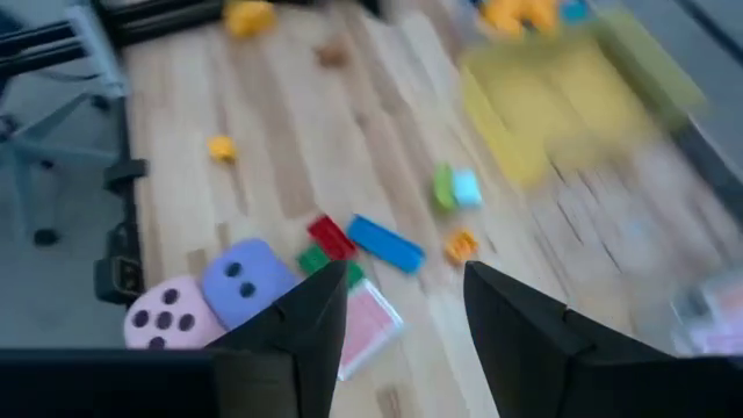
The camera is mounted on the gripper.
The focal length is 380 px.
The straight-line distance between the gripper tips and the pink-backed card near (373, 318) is 0.327 m.
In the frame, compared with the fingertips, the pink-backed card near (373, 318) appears lower.
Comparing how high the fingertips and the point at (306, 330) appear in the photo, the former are higher.
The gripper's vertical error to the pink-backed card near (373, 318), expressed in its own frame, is 0.205 m down.
